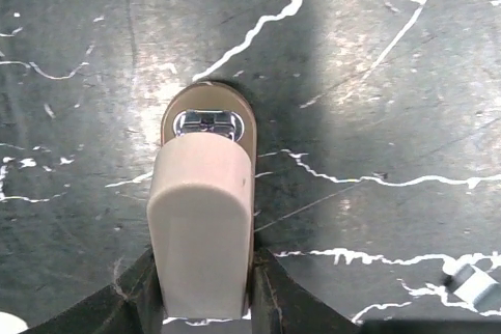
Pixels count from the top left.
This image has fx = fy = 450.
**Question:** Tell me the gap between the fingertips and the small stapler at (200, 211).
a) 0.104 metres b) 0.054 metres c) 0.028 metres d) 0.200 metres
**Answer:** b

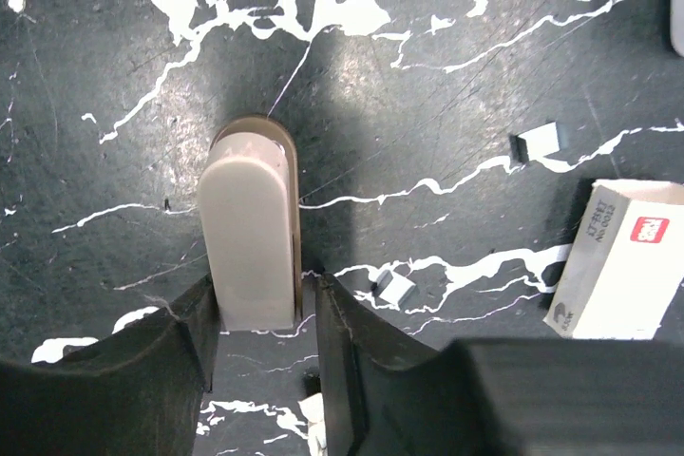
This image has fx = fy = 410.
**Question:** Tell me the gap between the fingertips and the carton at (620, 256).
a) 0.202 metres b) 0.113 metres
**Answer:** b

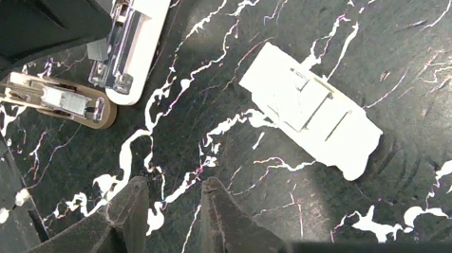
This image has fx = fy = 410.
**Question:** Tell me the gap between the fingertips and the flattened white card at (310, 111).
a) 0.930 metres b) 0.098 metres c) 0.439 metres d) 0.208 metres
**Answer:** b

